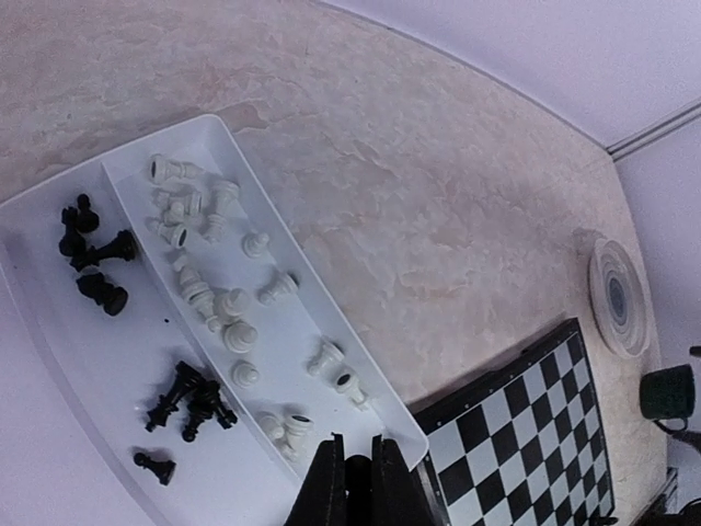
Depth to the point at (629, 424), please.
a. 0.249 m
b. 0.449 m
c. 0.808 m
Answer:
b
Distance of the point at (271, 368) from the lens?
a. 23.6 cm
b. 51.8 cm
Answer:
a
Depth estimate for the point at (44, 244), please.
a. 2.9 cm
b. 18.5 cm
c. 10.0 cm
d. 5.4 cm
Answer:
b
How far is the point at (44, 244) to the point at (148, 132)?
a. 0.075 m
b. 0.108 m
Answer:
b
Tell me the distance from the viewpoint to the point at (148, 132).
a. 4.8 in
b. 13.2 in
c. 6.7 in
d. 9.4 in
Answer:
d
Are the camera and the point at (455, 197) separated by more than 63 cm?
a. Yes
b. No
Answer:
b
